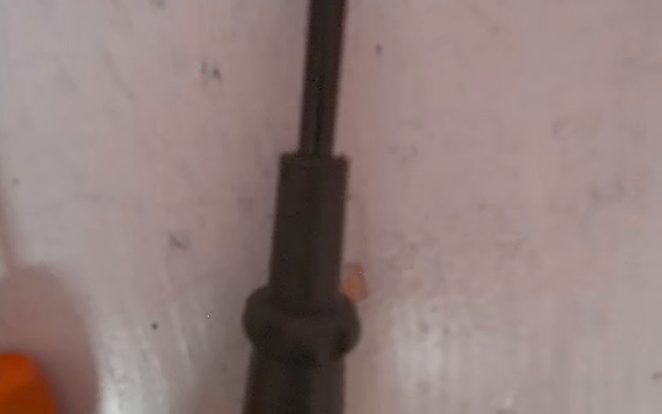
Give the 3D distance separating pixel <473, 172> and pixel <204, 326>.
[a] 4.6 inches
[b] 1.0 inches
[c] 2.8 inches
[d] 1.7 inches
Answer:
[d]
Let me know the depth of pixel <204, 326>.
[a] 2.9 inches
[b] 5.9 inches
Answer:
[a]
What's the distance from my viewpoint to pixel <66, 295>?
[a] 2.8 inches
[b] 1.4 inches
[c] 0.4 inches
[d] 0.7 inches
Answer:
[a]
